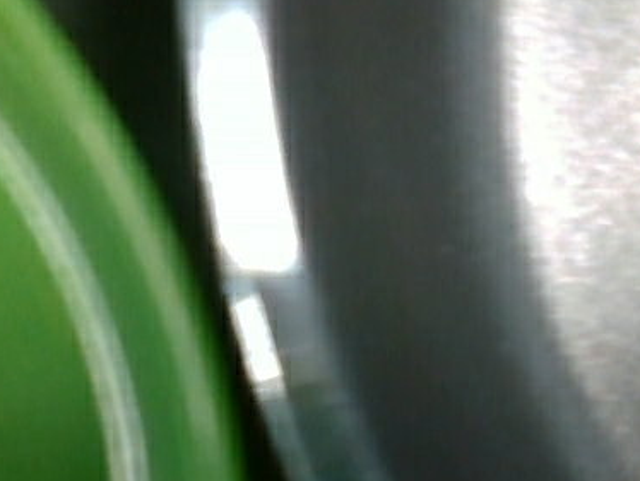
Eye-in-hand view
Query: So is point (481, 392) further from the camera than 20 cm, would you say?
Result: nope
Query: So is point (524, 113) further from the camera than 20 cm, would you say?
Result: nope
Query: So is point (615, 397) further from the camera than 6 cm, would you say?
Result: yep
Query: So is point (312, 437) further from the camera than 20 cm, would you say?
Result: nope
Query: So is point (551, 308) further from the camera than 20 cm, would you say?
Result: nope
